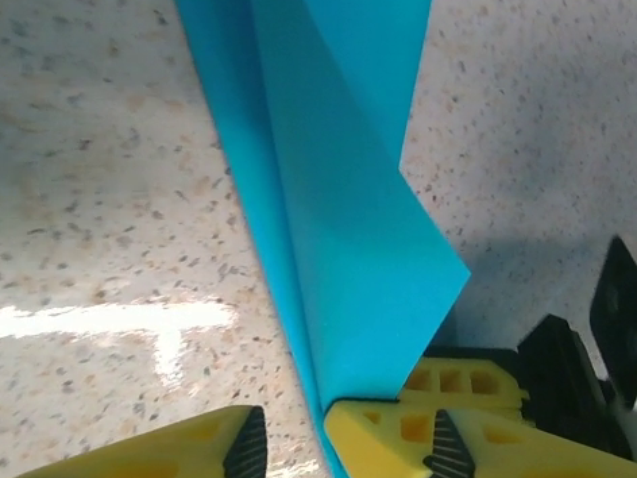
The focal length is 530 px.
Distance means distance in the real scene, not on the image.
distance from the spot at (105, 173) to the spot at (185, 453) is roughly 7cm
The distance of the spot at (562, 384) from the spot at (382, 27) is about 14cm.
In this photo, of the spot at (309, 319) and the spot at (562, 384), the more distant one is the spot at (562, 384).
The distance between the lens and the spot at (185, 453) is 7cm.
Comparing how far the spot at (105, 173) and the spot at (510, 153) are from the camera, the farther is the spot at (510, 153).
